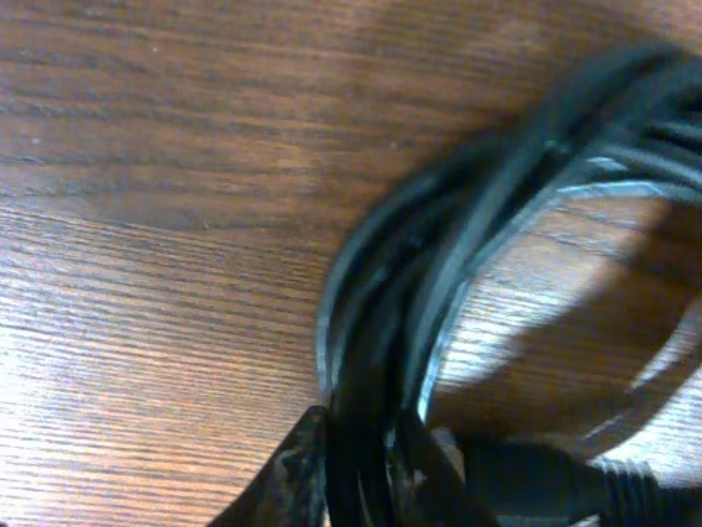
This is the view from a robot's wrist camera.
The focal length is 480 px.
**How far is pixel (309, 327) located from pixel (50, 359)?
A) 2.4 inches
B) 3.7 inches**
A)

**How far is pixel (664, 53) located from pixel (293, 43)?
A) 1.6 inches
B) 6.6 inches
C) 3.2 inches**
C)

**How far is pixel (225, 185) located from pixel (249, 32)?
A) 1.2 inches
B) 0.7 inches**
A)

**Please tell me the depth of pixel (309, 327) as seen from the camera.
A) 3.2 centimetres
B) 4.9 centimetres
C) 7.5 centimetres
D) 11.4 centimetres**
D)

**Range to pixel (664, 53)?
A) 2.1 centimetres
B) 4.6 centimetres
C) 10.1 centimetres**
C)

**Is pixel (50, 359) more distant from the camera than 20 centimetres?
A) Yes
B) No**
B)

